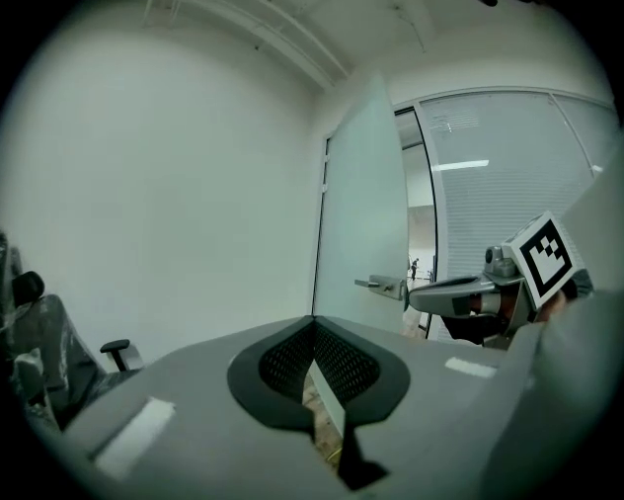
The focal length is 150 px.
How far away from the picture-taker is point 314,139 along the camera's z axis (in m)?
1.32

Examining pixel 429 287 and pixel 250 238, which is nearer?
pixel 429 287

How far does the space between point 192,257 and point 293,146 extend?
48.44 inches

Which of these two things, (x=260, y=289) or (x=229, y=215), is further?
(x=260, y=289)

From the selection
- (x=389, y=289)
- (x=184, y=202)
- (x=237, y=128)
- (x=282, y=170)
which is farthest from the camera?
(x=282, y=170)

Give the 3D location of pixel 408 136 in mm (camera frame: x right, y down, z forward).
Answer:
(669, -785, 775)

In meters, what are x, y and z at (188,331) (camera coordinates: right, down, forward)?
(-0.727, 0.482, 0.662)

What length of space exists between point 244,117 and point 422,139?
1.27 meters

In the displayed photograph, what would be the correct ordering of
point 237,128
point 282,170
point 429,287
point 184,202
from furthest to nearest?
1. point 282,170
2. point 237,128
3. point 184,202
4. point 429,287

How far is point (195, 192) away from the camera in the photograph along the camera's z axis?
0.69m

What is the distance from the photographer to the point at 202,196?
73.0 centimetres

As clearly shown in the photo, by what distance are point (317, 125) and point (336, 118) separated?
0.24 meters

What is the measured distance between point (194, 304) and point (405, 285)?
103.9cm

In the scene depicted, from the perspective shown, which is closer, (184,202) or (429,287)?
(429,287)

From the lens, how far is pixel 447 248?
615mm

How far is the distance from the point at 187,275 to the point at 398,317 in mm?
1021

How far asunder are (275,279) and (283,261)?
152mm

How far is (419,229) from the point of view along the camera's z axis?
74.4 cm

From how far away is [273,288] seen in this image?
109.6 centimetres

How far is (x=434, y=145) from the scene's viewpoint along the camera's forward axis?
0.65 metres

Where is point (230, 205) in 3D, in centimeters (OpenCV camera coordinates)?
(-52.0, -28.7, 86.1)

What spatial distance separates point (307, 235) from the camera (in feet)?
4.16

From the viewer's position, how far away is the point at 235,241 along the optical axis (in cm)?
89.4
